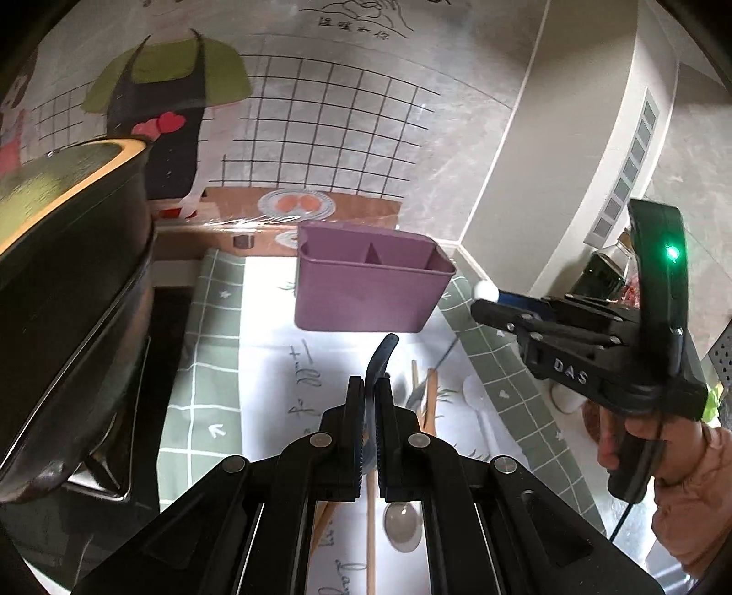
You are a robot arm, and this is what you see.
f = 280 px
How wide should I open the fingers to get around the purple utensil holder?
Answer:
about 18 centimeters
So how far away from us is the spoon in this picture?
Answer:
about 20 centimeters
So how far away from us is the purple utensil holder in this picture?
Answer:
about 31 centimeters
